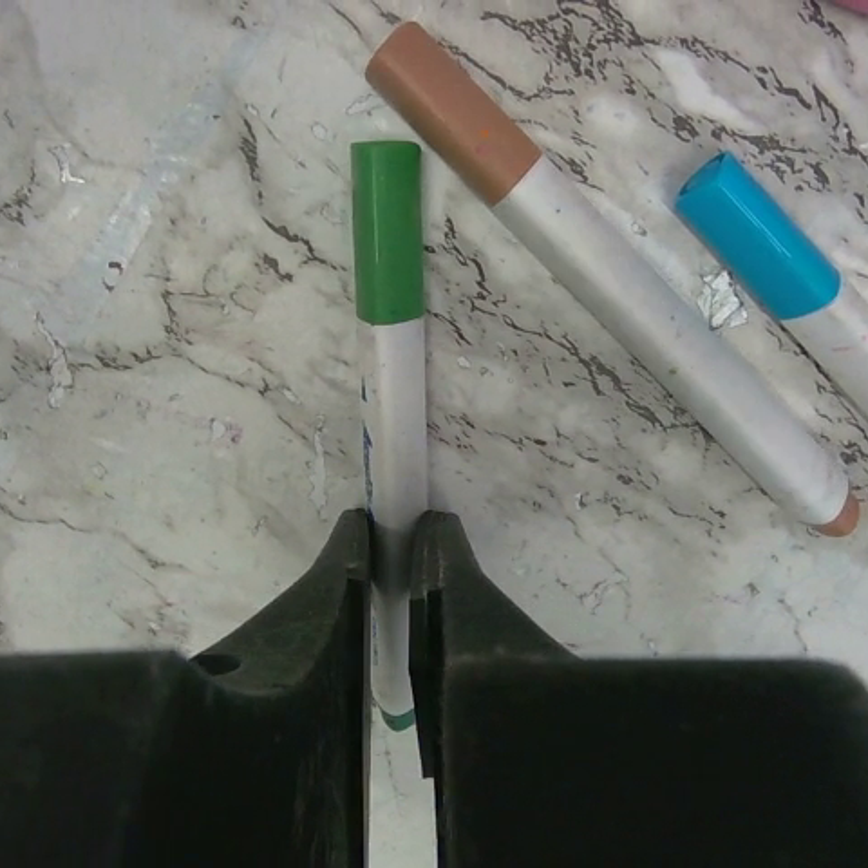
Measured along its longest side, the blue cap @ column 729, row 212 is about 31 mm.
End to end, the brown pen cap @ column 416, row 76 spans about 31 mm.
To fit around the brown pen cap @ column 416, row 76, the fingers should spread 12 mm.
